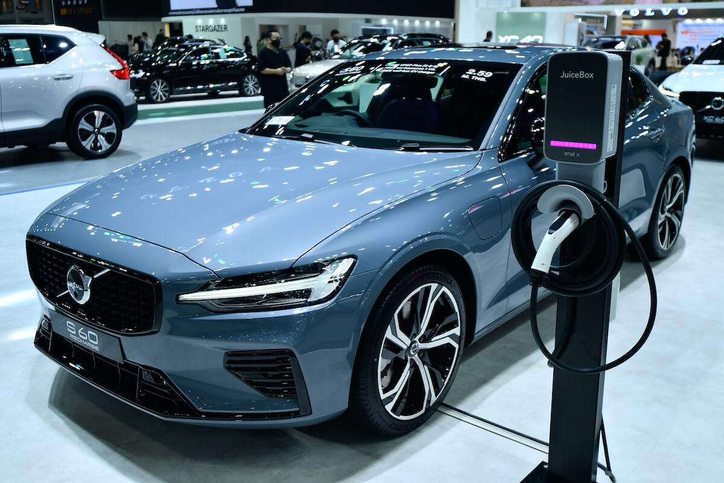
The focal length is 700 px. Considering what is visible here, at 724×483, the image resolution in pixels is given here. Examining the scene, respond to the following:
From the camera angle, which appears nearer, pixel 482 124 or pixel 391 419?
pixel 391 419

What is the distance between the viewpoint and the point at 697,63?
902cm

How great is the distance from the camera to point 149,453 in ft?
8.25

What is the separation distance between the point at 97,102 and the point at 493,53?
238 inches

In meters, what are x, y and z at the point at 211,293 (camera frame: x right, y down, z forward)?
(-0.46, 0.16, 2.13)

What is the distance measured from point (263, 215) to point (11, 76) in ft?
20.4

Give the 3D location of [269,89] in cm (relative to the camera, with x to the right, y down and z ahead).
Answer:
(-118, -195, 902)

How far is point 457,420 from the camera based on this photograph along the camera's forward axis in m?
2.72

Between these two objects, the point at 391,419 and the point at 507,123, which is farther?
the point at 507,123

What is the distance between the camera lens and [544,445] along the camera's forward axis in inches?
101

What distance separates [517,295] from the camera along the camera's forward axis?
121 inches

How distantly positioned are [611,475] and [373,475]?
31.5 inches

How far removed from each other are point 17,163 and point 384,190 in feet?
22.3

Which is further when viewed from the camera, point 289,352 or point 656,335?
point 656,335

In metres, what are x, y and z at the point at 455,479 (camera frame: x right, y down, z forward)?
(0.31, 0.80, 2.36)

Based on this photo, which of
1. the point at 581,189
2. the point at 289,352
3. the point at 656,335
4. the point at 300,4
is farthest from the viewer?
the point at 300,4

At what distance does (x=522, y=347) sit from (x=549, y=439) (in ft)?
3.69

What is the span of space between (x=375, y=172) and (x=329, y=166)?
22 centimetres

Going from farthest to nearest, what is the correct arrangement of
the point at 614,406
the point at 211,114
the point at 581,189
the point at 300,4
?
the point at 300,4 → the point at 211,114 → the point at 614,406 → the point at 581,189

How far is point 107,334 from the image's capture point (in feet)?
7.64

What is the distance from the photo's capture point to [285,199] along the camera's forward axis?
8.16ft

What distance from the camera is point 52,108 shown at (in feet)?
25.2

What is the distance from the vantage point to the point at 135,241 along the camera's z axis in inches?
91.4
